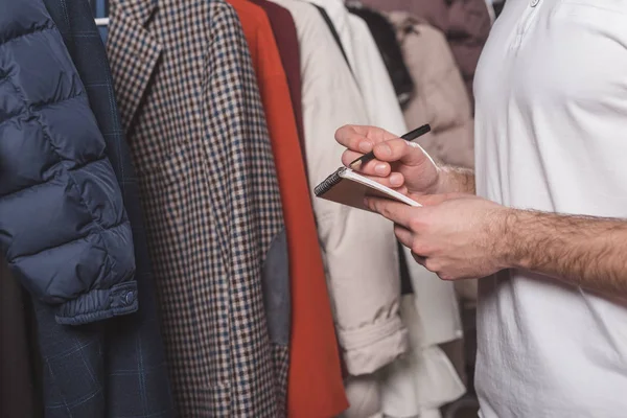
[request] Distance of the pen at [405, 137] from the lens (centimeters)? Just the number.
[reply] 128.5
